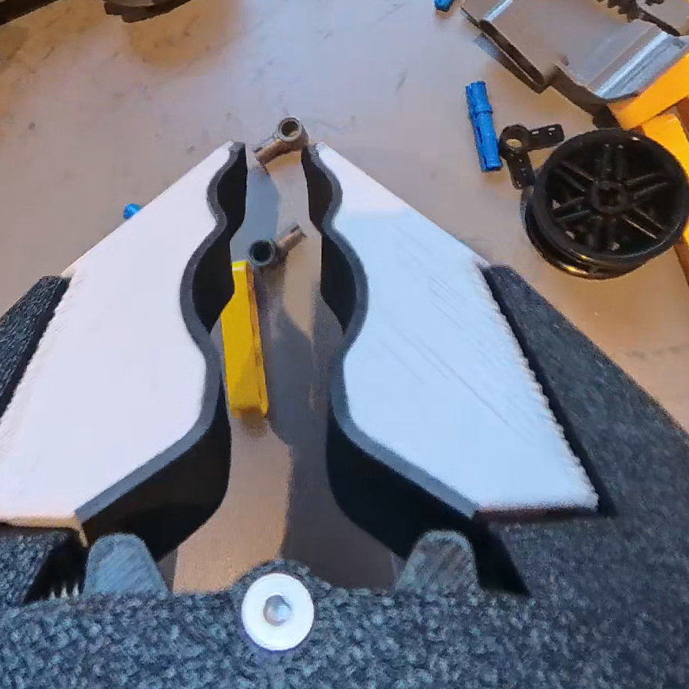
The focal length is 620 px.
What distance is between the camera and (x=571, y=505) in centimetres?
7.2

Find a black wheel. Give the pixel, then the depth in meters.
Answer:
(608, 199), 0.137 meters

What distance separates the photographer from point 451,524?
0.234 ft

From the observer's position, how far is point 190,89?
0.561 feet

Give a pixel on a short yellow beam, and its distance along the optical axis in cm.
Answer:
(244, 339), 15.7 cm

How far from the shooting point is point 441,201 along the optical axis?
0.16m

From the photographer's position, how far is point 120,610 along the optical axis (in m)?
0.06

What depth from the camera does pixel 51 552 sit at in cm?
6.2

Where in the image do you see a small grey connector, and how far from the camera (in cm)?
(285, 138), 16.0 cm

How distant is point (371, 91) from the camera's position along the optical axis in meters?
0.16

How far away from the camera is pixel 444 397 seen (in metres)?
0.08

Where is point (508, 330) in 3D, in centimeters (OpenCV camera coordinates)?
(2.2, -0.4, 9.0)
